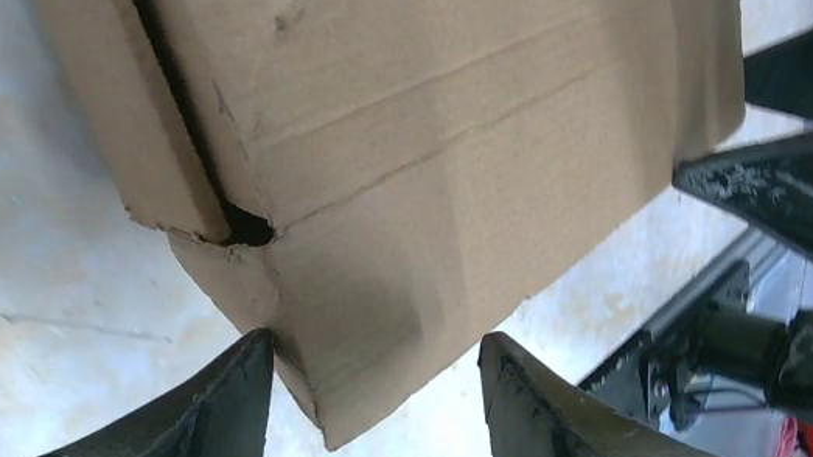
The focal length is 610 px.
range to the cardboard @ (x=443, y=89) from gripper tips: 2.5 in
